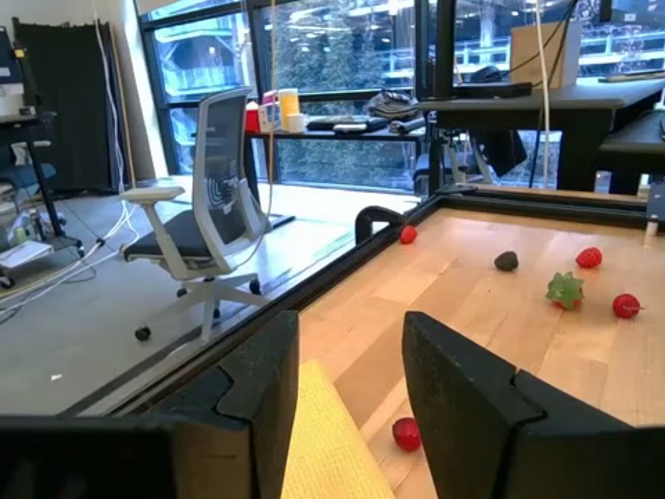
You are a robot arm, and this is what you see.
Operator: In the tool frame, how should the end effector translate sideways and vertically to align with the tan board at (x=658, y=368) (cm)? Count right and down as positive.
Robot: 27.8, 16.1
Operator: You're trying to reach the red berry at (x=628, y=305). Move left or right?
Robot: right
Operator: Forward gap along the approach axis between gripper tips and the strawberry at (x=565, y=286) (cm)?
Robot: 32.5
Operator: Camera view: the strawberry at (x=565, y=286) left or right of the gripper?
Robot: right
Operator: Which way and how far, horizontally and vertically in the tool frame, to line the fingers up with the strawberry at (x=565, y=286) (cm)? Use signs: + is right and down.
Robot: 25.0, 13.4
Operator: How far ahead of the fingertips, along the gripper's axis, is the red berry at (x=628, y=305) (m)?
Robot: 0.297
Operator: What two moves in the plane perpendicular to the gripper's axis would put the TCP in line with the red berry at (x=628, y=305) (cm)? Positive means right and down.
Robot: 29.9, 14.2
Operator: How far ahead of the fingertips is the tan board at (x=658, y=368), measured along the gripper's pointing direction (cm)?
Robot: 22.0
